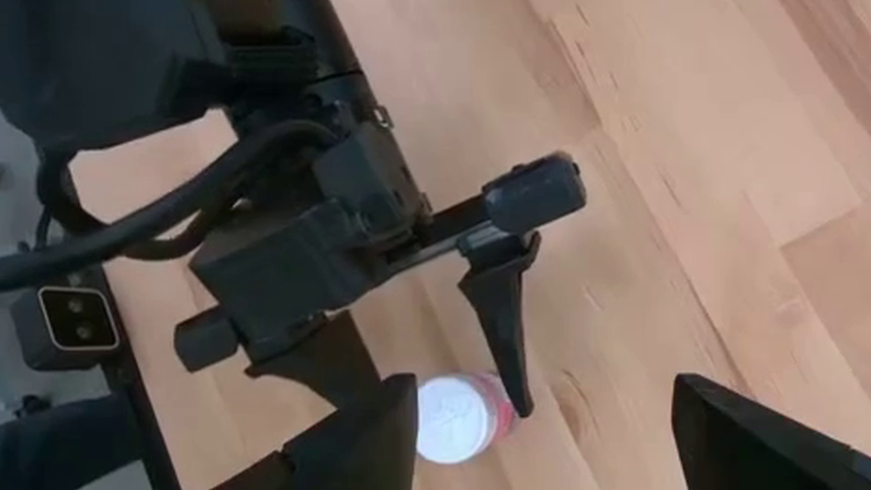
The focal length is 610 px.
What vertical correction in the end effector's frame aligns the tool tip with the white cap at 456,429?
94 millimeters down.
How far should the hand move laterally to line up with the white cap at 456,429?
28 millimeters left.
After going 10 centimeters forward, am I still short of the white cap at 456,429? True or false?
True.
